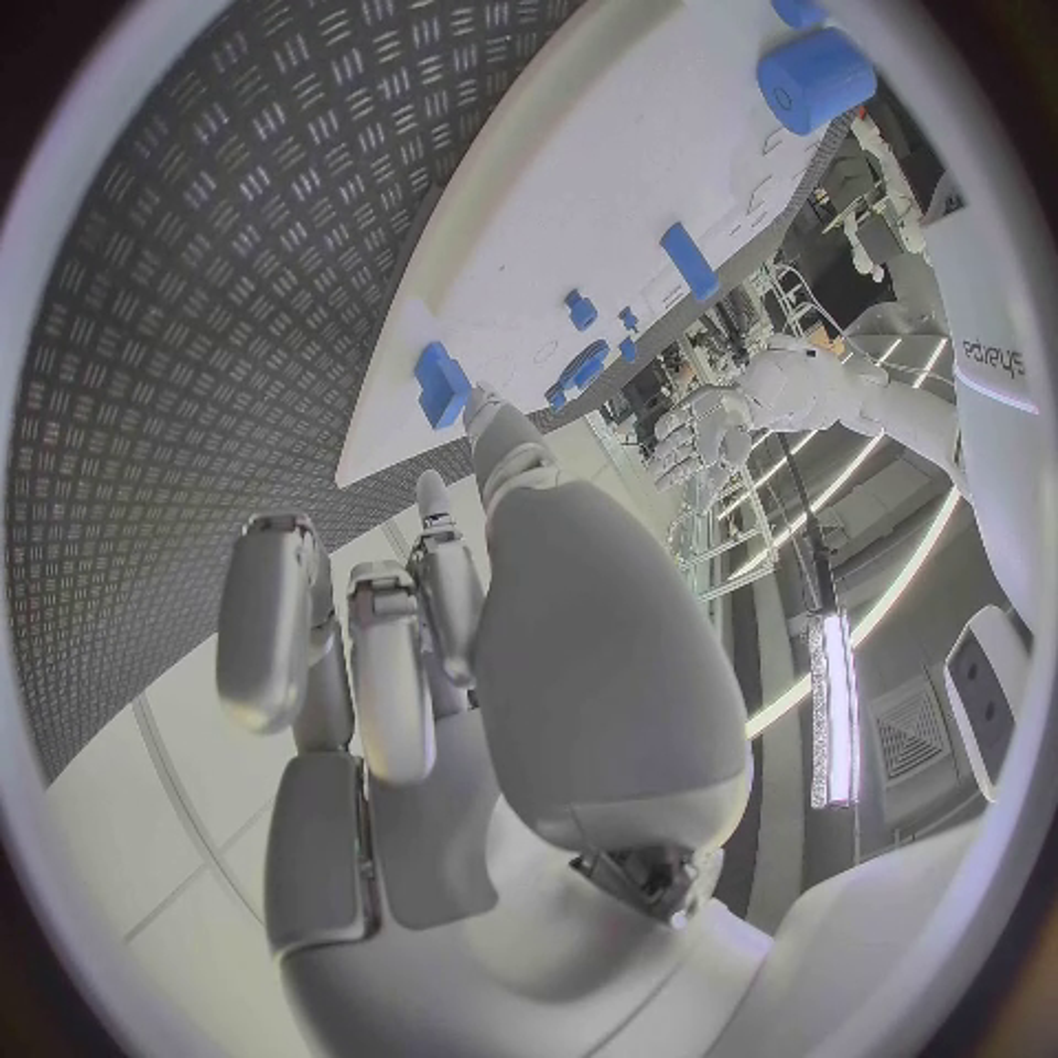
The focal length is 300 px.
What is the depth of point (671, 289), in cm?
24.4
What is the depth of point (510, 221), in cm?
7.4
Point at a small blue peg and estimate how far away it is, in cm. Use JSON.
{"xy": [441, 386], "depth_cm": 11.8}
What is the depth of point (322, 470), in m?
0.149
